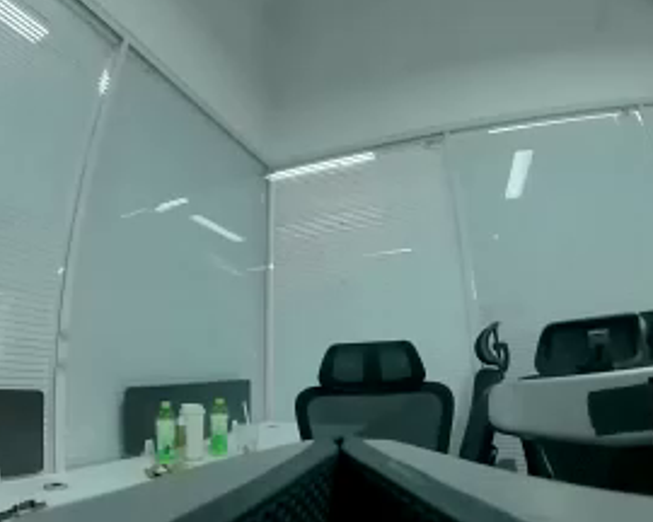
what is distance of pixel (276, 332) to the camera 2.2m
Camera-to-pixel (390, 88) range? 2.2m
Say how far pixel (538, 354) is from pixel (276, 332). 1.5m
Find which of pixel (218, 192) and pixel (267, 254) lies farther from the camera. pixel (267, 254)
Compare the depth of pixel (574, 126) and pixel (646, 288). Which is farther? pixel (574, 126)
